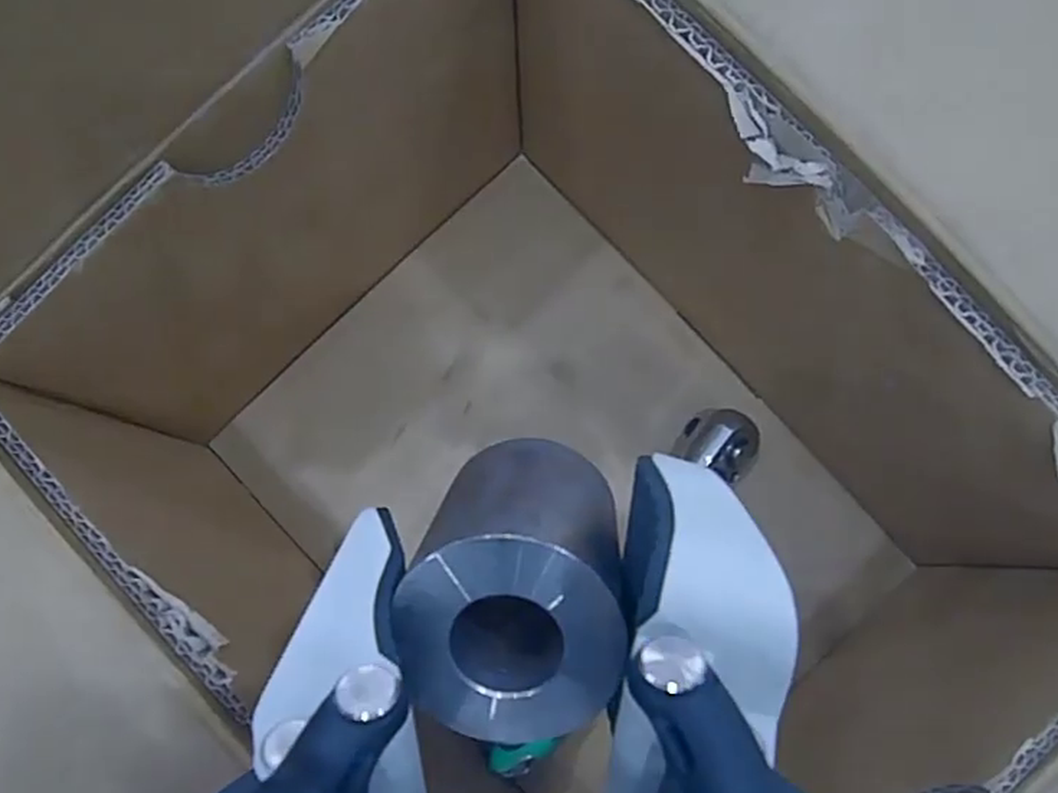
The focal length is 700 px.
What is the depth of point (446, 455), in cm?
34.7
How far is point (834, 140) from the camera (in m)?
0.19
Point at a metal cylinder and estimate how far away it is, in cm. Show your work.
Position in the image: (513, 645)
Opposite edges: (394, 606), (620, 580)
Size in pixels = √((620 − 394)² + (606 − 580)²) = 227 px
True size ≈ 3.6 cm
Distance = focal length × true size / size in pixels = 700 × 3.6 / 227 = 11.1 cm
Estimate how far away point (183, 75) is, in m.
0.18
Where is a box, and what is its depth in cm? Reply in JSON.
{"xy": [934, 84], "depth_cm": 18.0}
